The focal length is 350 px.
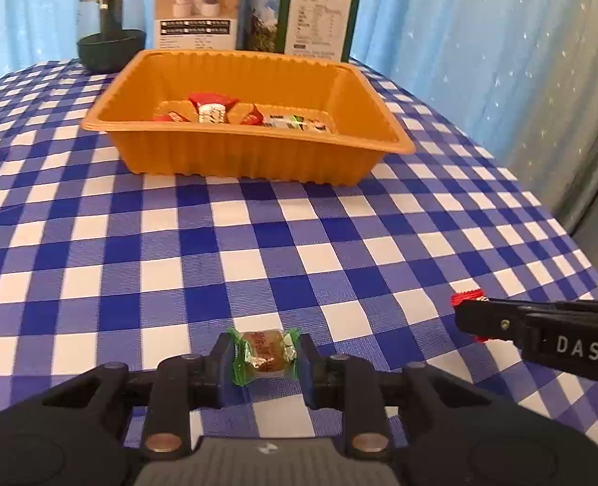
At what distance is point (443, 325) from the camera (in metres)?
0.229

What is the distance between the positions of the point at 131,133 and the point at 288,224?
5.67 inches

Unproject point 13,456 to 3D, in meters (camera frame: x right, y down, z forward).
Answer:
(-0.052, 0.039, 0.040)

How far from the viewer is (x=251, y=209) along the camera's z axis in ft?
0.922

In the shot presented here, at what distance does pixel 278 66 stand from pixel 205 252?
275 millimetres

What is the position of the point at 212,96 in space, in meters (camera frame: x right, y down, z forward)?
(-0.083, -0.146, 0.321)

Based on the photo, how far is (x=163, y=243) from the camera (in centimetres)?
23.8

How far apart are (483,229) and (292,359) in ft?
0.889

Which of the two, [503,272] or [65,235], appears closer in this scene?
[65,235]

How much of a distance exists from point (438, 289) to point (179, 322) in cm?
18.7

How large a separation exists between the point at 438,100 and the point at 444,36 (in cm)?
18.5

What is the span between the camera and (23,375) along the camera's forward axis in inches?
5.70

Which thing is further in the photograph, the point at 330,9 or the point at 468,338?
the point at 330,9

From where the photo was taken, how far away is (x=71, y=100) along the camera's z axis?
0.389 meters

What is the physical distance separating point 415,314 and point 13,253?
0.300m

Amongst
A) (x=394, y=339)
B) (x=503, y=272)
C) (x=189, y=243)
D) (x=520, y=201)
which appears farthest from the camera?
(x=520, y=201)

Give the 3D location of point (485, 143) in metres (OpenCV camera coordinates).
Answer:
(0.588, -0.311, 0.965)

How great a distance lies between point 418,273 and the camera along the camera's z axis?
0.262 metres

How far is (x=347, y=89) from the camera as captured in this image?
399 mm

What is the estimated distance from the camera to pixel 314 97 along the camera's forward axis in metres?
0.422

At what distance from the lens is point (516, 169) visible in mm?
1061

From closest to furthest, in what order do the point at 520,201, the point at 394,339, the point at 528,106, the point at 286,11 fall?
the point at 394,339
the point at 520,201
the point at 286,11
the point at 528,106

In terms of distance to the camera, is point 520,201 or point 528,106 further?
point 528,106
